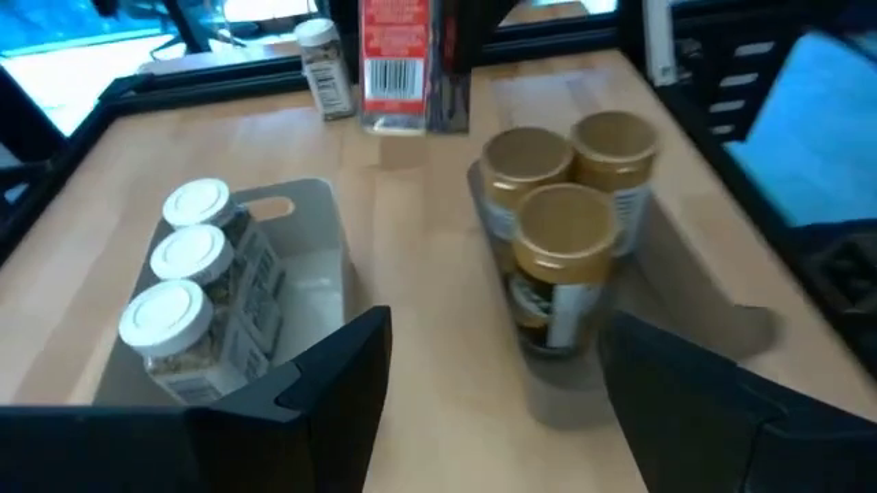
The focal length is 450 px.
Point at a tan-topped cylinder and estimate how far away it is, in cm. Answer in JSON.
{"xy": [567, 230], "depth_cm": 24.4}
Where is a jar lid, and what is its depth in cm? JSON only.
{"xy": [169, 314], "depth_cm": 24.1}
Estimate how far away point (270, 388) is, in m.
0.07
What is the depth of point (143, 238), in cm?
45.0
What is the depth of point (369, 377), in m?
0.09
